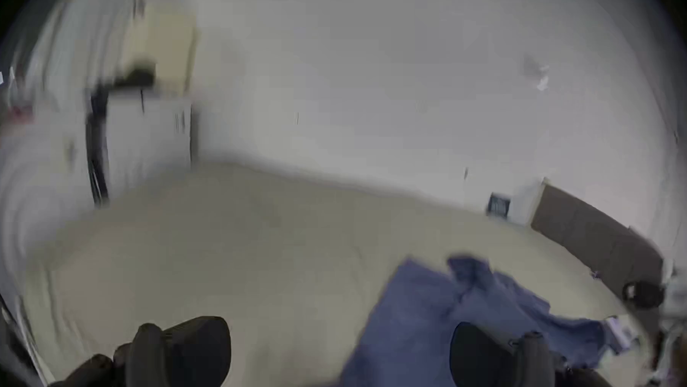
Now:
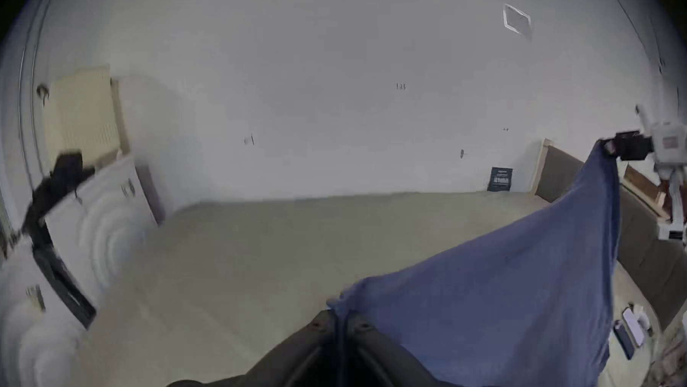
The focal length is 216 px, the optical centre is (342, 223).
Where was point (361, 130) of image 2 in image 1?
[386, 132]
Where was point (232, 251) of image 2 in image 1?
[261, 183]
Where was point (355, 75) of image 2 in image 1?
[391, 89]
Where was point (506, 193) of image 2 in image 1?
[504, 221]
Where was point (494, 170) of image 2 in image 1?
[493, 197]
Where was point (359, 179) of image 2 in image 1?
[375, 173]
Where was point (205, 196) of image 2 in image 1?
[241, 153]
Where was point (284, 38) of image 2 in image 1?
[345, 48]
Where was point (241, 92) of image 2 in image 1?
[301, 78]
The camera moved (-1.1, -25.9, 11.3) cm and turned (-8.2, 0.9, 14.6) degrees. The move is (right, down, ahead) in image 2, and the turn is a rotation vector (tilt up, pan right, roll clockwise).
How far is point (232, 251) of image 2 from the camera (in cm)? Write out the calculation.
Match in image 1: (261, 183)
Lens distortion: too large to triangulate
Depth ≈ 61.9 cm
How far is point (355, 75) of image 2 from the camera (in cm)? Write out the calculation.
Match in image 1: (391, 89)
Lens distortion: too large to triangulate
Depth ≈ 71.1 cm
